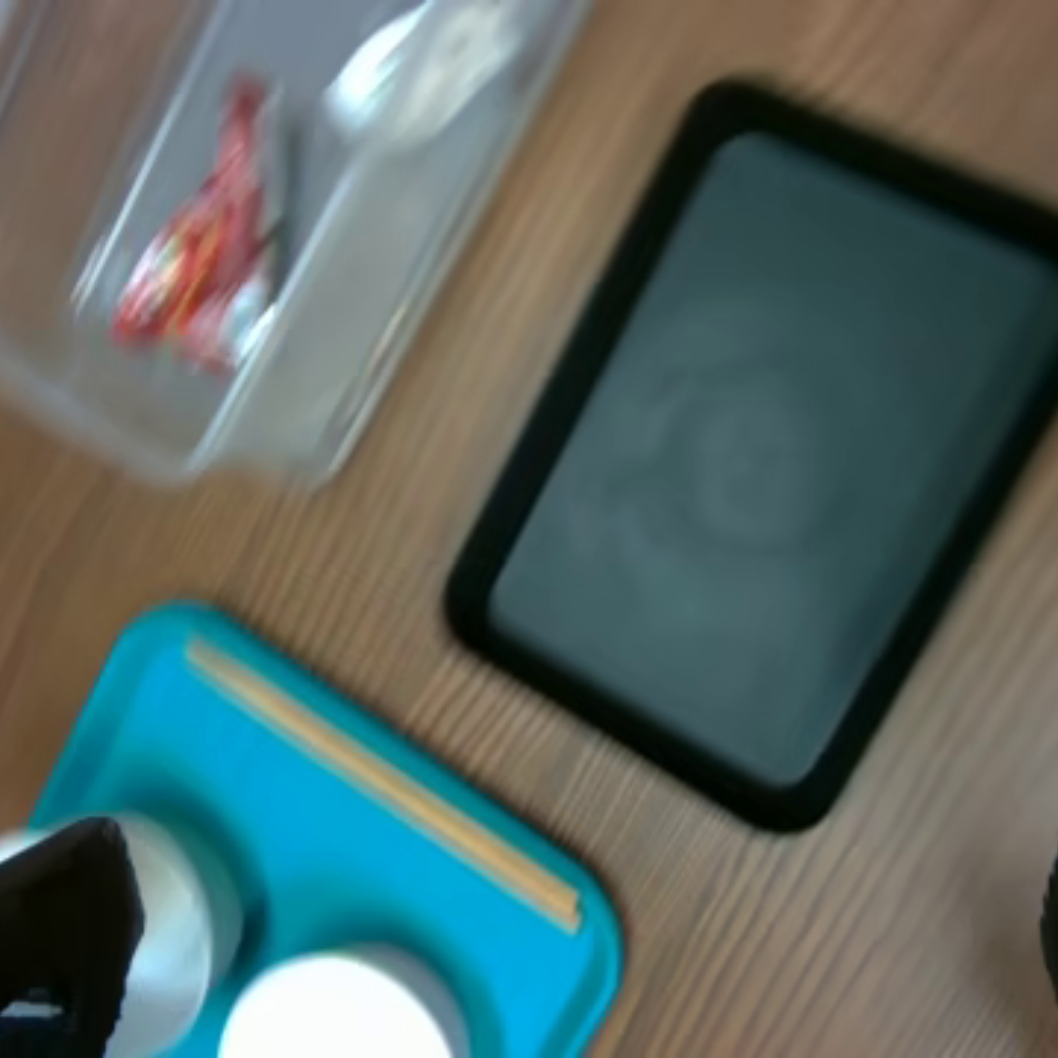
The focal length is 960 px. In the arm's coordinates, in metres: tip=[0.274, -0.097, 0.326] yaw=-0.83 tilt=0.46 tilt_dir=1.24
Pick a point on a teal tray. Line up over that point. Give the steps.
Teal tray: at (374, 853)
Going straight down, the gripper lands at: (761, 582)
Error right in the picture ≈ -0.186 m
Error up in the picture ≈ -0.140 m
Picture right, in the arm's axes = (cos(yaw), sin(yaw)) = (cos(-0.83), sin(-0.83)) = (0.675, -0.738)
Picture up, in the arm's axes = (-sin(yaw), cos(yaw)) = (0.738, 0.675)
Move = error right × picture right + error up × picture up = -0.186 × (0.675, -0.738) + (-0.140) × (0.738, 0.675) = (-0.229, 0.043) m
Target = tip + move = (0.274, -0.097) + (-0.229, 0.043) = (0.045, -0.054) m
Distance to move = √((-0.229)² + 0.043²) = 0.233 m
Lined up before the move (within 0.02 m)? 0.233 ≥ 0.02, so no
